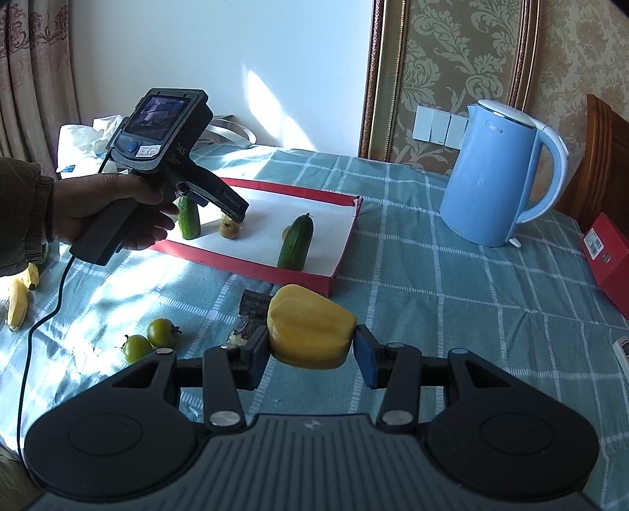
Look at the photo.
<question>If this were one lens of a stereo pair, which would show the larger disparity between left and right images: the yellow pepper near 310,332 or the blue kettle?</question>
<answer>the yellow pepper</answer>
<question>If this photo were mirrored left to right, would the blue kettle end up on the right half?</question>
<answer>no</answer>
<question>Which side of the blue kettle, right or left in the camera view, faces away from the yellow pepper near 310,332?</question>
<answer>right</answer>
<question>If this were one lens of a stereo pair, which would show the larger disparity between left and right images: the yellow pepper near 310,332 or the blue kettle?</question>
<answer>the yellow pepper</answer>
